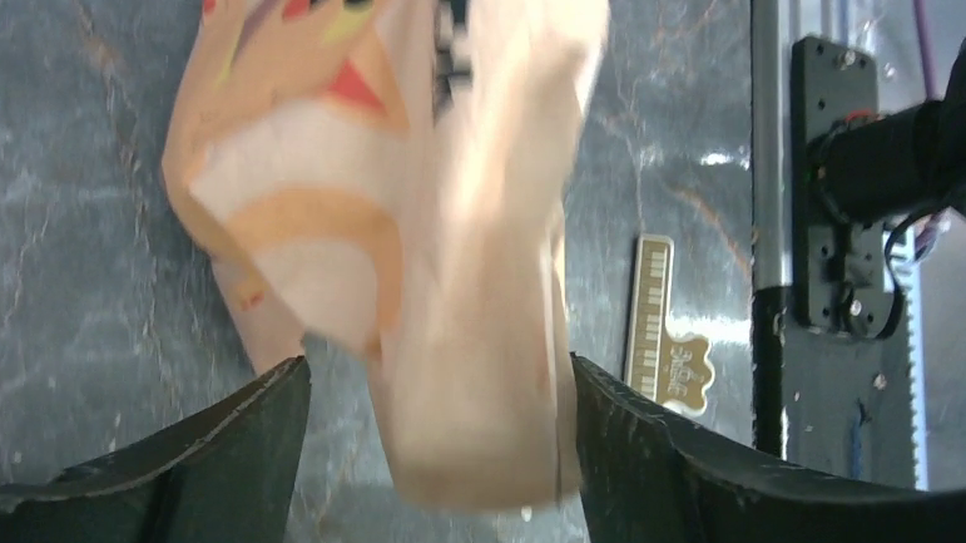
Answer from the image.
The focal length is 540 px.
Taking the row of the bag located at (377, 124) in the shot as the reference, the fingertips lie below it.
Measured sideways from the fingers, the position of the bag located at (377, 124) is 0.5 inches to the left.
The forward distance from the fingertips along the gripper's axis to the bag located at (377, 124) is 0.9 inches.
